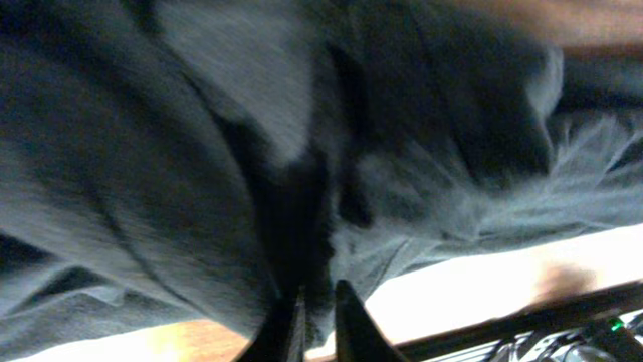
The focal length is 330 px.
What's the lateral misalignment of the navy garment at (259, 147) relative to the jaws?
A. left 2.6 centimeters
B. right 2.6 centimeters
A
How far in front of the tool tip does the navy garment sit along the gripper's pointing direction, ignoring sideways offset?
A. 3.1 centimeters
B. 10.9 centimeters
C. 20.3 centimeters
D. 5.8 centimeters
D
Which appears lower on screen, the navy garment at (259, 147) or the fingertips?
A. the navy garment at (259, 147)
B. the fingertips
B
